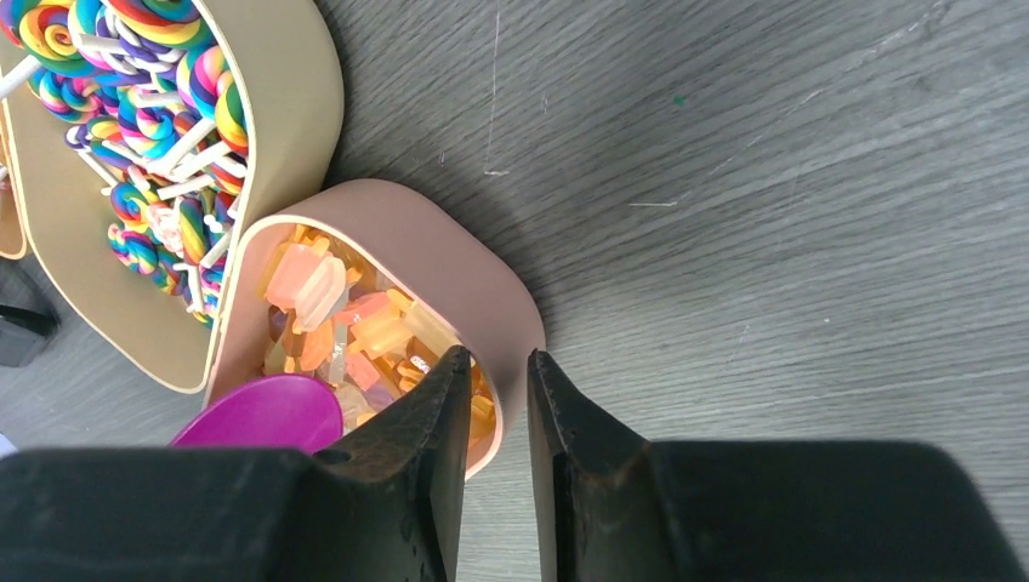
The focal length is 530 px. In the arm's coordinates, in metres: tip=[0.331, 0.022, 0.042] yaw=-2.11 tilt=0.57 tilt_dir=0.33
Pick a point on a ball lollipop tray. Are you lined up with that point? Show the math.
Ball lollipop tray: pixel (273, 36)
Where the gripper would land: (497, 361)
Error right in the image ≈ -0.065 m
Error up in the image ≈ 0.083 m
Image right, in the arm's axes = (cos(yaw), sin(yaw)) = (cos(-2.11), sin(-2.11)) = (-0.513, -0.858)
Image up, in the arm's axes = (-sin(yaw), cos(yaw)) = (0.858, -0.513)
Move = error right * image right + error up * image up = -0.065 * (-0.513, -0.858) + 0.083 * (0.858, -0.513) = (0.105, 0.013) m
Target = tip + move = (0.331, 0.022) + (0.105, 0.013) = (0.436, 0.035) m
Distance to move = sqrt(0.105^2 + 0.013^2) = 0.106 m
Lined up (within 0.02 m)? 0.106 >= 0.02, so no
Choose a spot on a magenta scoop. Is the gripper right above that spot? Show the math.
Magenta scoop: pixel (280, 411)
Where the gripper would land: (497, 361)
Error right in the image ≈ -0.081 m
Error up in the image ≈ -0.039 m
Image right, in the arm's axes = (cos(yaw), sin(yaw)) = (cos(-2.11), sin(-2.11)) = (-0.513, -0.858)
Image up, in the arm's axes = (-sin(yaw), cos(yaw)) = (0.858, -0.513)
Move = error right * image right + error up * image up = -0.081 * (-0.513, -0.858) + (-0.039) * (0.858, -0.513) = (0.008, 0.090) m
Target = tip + move = (0.331, 0.022) + (0.008, 0.090) = (0.339, 0.112) m
Distance to move = sqrt(0.008^2 + 0.090^2) = 0.090 m
Lined up (within 0.02 m)? 0.090 >= 0.02, so no
